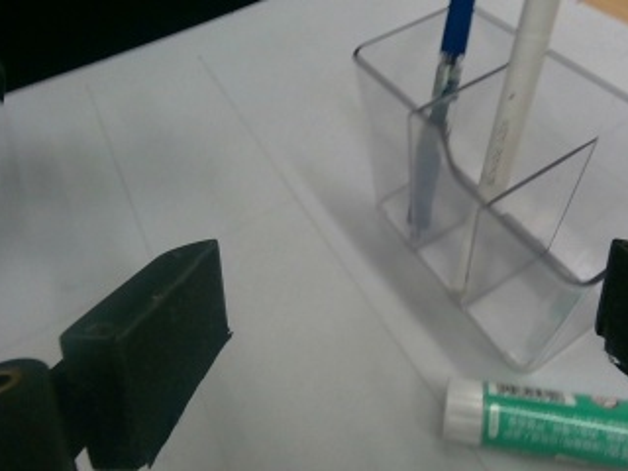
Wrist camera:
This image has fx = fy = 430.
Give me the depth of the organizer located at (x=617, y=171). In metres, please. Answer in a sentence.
From where the picture was taken, the organizer located at (x=617, y=171) is about 0.165 metres away.

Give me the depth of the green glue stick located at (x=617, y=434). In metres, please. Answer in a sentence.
From where the picture was taken, the green glue stick located at (x=617, y=434) is about 0.154 metres away.

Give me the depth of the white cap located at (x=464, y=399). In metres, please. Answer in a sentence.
From where the picture was taken, the white cap located at (x=464, y=399) is about 0.166 metres away.

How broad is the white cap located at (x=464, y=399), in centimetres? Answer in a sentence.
The real-world width of the white cap located at (x=464, y=399) is close to 1.4 centimetres.

